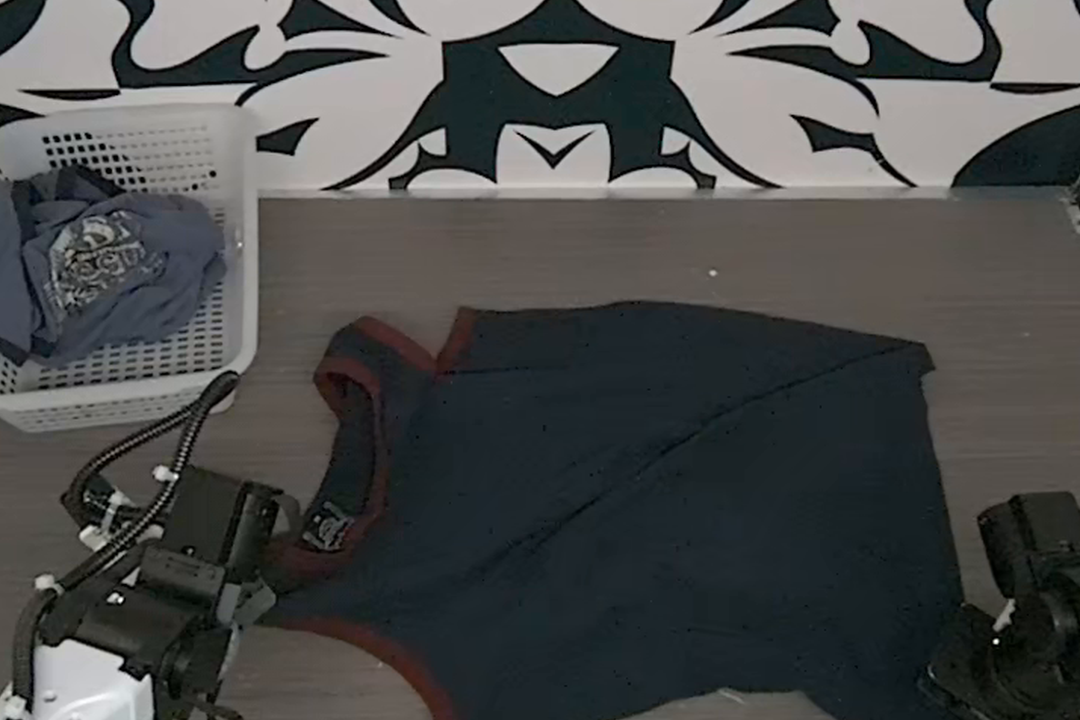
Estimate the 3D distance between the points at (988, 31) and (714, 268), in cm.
35.5
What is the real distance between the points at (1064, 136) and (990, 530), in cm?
63.1
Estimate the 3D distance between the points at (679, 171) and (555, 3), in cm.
25.9
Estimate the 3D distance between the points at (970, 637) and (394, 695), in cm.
43.2
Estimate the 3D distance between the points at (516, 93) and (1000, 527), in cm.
64.7
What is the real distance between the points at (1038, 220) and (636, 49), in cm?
49.0
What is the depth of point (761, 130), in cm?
122.6
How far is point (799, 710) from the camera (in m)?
0.874
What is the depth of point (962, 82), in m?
1.173
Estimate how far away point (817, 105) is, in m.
1.199
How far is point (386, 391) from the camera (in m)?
1.000
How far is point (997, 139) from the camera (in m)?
1.230
